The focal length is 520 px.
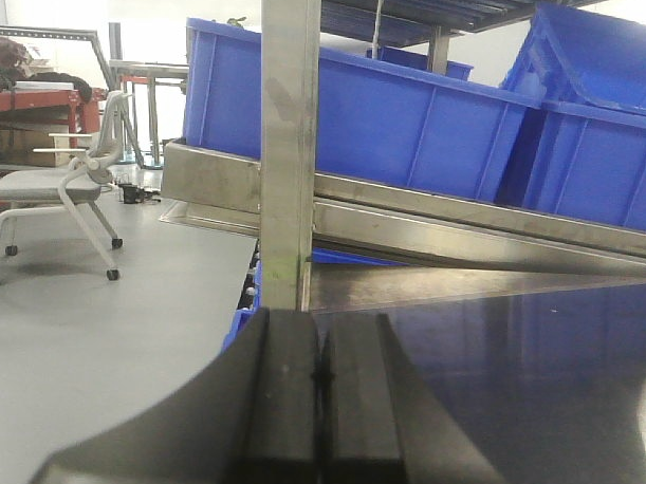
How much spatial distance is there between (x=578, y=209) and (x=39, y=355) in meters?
1.78

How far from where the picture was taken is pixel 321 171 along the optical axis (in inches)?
26.93

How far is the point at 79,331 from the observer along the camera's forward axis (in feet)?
6.60

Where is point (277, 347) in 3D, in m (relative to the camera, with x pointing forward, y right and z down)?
(0.101, -0.009, 0.020)

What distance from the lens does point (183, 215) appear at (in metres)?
0.71

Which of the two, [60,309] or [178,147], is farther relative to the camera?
[60,309]

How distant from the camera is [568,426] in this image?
0.35 metres

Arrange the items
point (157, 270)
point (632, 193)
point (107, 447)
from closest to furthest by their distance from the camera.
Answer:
1. point (107, 447)
2. point (632, 193)
3. point (157, 270)

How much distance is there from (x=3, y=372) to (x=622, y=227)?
179.9cm

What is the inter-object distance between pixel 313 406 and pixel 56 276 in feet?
9.05

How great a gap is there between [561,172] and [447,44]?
824 mm

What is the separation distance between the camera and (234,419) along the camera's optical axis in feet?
0.25

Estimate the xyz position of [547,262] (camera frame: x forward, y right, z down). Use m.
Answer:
(0.679, 0.285, 0.026)

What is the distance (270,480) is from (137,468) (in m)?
0.02

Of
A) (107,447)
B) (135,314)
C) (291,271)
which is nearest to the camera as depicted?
(107,447)

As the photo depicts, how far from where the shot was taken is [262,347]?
10.0 cm

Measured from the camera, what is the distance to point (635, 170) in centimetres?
71.1

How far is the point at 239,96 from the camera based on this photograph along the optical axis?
0.68 m

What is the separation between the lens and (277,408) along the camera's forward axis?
84 millimetres

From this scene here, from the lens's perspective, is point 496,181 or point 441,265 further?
point 496,181

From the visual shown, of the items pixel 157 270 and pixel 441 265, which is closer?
pixel 441 265

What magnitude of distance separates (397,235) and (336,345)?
56.0 cm

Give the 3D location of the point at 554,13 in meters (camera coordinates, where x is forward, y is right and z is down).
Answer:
(0.907, 0.399, -0.396)
